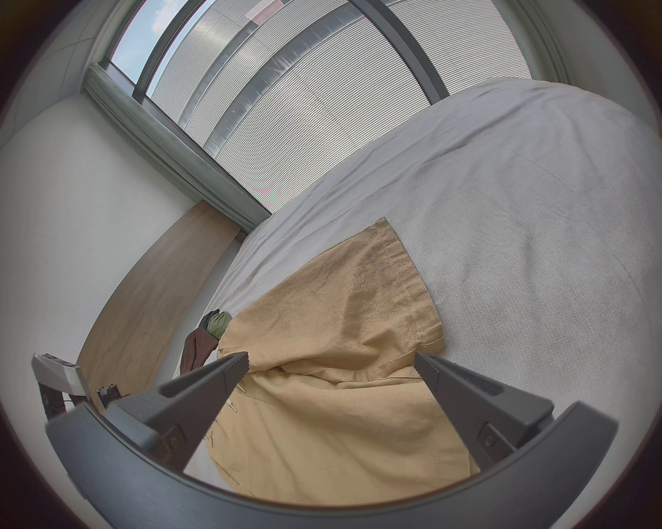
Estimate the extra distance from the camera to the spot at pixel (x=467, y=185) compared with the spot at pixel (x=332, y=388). 2.1 inches farther.
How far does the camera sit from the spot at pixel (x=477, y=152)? 9.7 inches from the camera.
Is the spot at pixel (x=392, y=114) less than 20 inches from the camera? No
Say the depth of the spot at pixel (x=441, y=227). The spot at pixel (x=441, y=227) sits about 8.5 inches away.
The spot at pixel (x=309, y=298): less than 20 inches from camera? Yes
